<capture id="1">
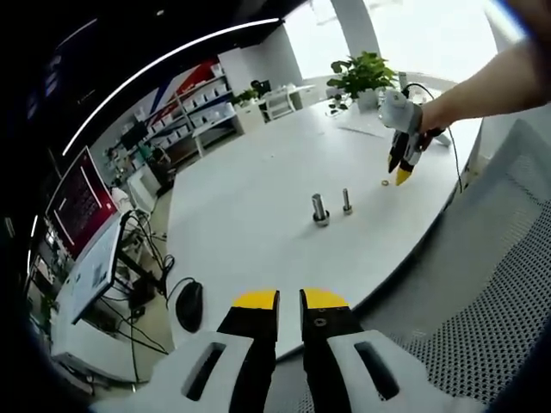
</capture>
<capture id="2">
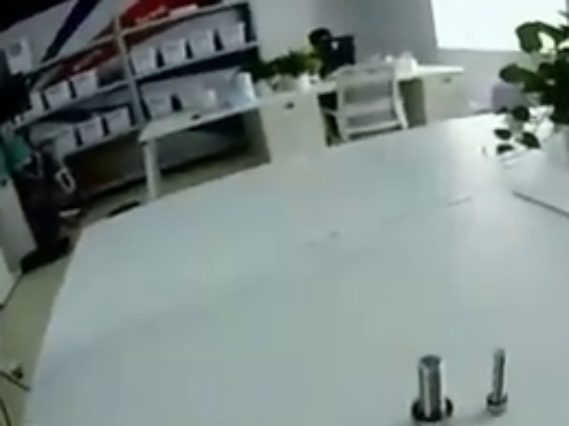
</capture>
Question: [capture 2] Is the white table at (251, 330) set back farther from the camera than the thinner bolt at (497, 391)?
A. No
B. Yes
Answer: B. Yes

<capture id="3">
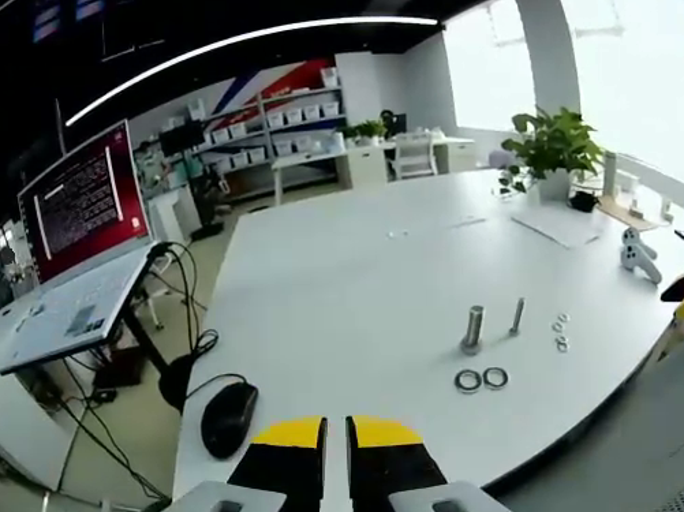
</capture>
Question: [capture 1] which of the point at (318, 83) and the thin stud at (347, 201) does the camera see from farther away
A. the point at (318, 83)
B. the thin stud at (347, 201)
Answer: A. the point at (318, 83)

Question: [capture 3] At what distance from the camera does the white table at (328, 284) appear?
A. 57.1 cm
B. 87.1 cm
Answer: A. 57.1 cm

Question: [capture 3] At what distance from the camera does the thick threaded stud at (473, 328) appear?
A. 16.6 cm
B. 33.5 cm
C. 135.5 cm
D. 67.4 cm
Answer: B. 33.5 cm

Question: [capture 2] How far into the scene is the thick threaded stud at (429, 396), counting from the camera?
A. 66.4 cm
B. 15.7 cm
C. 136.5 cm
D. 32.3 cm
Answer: D. 32.3 cm

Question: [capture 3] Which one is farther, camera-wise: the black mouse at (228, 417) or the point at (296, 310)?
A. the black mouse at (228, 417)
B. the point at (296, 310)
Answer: B. the point at (296, 310)

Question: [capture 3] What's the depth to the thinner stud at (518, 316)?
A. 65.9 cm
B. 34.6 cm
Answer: B. 34.6 cm

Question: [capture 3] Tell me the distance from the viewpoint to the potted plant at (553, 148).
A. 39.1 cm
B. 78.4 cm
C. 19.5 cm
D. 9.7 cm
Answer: B. 78.4 cm

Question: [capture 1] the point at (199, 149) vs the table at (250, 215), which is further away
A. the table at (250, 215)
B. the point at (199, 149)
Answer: B. the point at (199, 149)

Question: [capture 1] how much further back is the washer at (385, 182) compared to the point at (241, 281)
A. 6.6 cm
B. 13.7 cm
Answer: A. 6.6 cm

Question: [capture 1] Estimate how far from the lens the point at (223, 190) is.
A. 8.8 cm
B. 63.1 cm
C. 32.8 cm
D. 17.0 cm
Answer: B. 63.1 cm

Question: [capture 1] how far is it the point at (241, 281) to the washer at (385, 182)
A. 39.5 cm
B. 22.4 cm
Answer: A. 39.5 cm

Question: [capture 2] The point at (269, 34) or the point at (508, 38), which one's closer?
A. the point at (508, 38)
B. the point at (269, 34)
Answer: A. the point at (508, 38)

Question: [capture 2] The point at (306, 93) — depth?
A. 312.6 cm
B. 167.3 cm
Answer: A. 312.6 cm

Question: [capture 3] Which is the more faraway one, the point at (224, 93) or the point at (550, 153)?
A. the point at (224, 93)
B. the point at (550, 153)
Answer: A. the point at (224, 93)

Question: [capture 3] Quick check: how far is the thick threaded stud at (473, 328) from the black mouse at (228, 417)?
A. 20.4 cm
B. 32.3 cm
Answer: B. 32.3 cm

